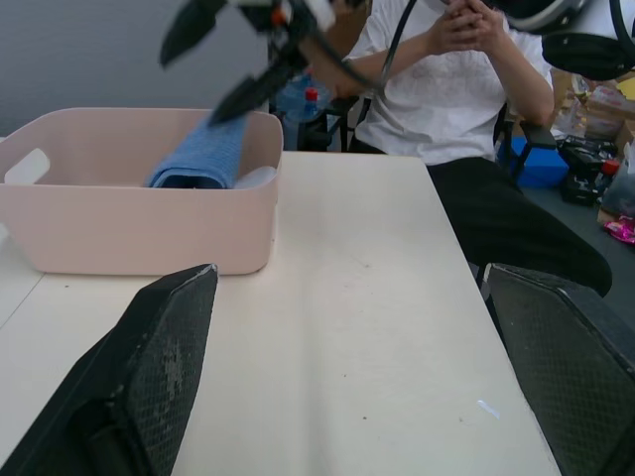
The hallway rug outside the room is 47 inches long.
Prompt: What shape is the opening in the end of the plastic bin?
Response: It is an elongated oval.

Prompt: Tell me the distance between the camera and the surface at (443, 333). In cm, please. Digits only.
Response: 31.8

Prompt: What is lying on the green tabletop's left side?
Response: The tabletop is white, not green

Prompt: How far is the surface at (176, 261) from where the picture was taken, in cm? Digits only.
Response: 34.6

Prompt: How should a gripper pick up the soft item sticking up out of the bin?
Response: Pinch the fabric and lift

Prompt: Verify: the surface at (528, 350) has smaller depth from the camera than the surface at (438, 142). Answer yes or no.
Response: Yes.

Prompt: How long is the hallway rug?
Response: 47 inches

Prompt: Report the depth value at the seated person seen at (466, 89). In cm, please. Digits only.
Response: 99.2

